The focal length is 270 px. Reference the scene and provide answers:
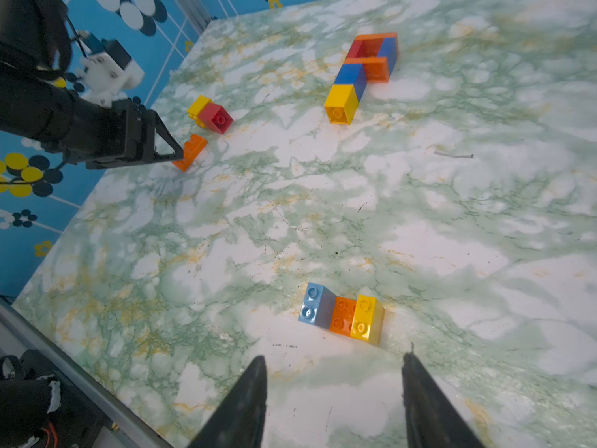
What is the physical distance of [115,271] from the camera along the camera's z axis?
0.432 m

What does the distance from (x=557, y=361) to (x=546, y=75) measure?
29.5cm

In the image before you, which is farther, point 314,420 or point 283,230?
point 283,230

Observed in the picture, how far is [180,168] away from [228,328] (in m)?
0.284

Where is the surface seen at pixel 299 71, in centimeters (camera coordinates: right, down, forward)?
(0.4, -25.3, 46.9)

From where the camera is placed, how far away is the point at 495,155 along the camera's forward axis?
0.870ft

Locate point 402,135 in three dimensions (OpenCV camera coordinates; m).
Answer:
(0.134, -0.106, 0.324)

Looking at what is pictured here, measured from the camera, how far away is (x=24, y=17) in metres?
0.256

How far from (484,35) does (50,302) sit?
29.54 inches

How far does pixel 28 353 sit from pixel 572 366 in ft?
2.078

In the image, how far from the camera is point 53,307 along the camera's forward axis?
1.493 ft

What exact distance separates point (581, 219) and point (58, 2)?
20.35 inches

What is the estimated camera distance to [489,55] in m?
0.321

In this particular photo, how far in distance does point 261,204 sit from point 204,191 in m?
0.116

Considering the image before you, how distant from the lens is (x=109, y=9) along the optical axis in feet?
1.920

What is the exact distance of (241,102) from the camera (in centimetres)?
49.8

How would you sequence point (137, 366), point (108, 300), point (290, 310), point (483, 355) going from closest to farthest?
point (483, 355) → point (290, 310) → point (137, 366) → point (108, 300)

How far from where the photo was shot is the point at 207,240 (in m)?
0.382

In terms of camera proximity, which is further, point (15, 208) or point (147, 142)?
point (15, 208)

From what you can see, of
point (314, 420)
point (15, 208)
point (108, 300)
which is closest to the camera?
point (314, 420)

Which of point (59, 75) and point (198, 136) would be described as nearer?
point (59, 75)

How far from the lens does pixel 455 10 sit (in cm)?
38.3

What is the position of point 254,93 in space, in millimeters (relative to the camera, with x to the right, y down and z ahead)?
(-78, -224, 494)
